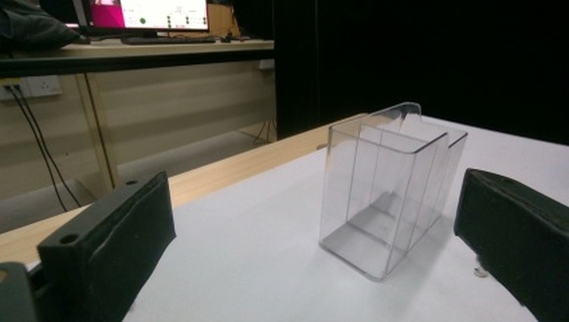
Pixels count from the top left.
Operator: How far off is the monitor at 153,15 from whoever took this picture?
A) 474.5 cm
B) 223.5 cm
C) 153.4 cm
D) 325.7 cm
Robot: C
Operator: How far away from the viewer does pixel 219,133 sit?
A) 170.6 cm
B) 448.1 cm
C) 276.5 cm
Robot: A
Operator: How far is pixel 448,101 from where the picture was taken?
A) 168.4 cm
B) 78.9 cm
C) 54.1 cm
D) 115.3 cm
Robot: D
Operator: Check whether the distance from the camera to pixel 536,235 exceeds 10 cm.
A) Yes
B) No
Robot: B
